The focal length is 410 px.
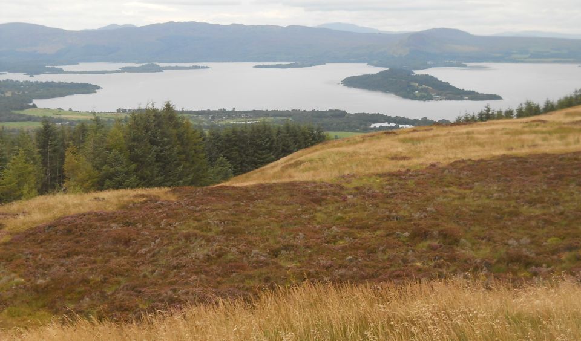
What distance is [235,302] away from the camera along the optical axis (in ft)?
36.0

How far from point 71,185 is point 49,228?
107 feet

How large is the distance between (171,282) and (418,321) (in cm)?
935

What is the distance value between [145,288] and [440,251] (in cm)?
1046

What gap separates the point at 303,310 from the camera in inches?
319

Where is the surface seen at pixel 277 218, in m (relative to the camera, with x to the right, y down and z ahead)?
(-0.66, 2.43, 20.91)

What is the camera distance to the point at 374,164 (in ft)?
125

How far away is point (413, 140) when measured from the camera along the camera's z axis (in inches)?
1987

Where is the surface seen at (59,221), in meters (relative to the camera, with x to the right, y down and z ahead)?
(-11.73, 2.60, 21.05)

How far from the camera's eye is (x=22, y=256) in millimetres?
17031

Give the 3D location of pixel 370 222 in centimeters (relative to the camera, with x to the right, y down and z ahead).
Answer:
(372, 242, 1936)

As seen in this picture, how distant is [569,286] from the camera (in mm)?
9320

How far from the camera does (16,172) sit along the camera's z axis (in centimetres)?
5312

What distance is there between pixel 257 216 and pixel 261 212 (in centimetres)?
62

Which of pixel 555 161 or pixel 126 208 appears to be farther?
pixel 555 161

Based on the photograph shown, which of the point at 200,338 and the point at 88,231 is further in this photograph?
the point at 88,231

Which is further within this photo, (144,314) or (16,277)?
(16,277)

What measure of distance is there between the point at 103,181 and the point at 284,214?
31398 millimetres

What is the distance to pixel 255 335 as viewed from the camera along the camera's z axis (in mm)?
7000

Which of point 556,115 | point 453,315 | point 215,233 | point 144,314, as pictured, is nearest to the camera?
point 453,315

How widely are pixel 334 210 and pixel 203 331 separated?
15.0m

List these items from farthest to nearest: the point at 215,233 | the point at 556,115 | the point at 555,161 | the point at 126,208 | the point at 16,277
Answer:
1. the point at 556,115
2. the point at 555,161
3. the point at 126,208
4. the point at 215,233
5. the point at 16,277

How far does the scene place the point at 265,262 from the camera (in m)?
15.4
